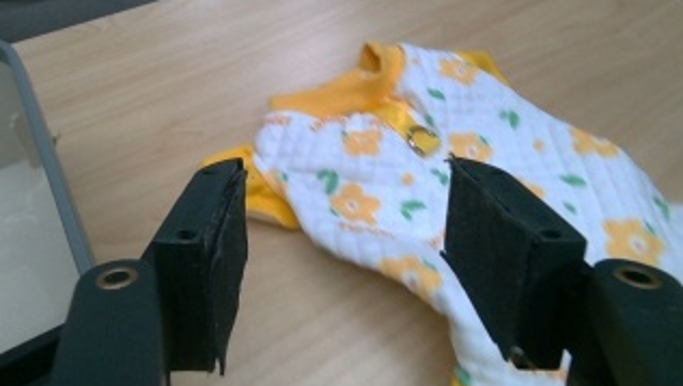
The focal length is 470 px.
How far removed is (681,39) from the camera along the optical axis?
0.413m

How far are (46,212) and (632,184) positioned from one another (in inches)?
13.58

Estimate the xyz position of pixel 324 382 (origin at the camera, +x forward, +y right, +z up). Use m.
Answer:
(0.217, -0.009, -0.086)

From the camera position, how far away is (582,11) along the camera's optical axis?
43.5 cm

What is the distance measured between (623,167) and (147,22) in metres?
0.378

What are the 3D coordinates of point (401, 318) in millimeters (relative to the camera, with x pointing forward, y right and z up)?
(239, 29, -62)

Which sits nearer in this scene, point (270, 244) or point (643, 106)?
point (270, 244)

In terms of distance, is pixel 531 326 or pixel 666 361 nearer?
pixel 666 361

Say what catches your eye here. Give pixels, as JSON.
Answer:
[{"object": "small metal ring", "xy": [423, 139]}]

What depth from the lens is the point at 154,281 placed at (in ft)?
0.209

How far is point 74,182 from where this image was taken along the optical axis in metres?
0.276

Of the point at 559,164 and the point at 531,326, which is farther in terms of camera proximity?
the point at 559,164

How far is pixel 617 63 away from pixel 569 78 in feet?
0.160

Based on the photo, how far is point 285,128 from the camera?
0.932ft

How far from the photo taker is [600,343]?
68 mm

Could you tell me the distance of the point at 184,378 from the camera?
212 millimetres

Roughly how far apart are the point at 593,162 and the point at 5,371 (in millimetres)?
317

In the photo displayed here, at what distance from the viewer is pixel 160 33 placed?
1.249 ft
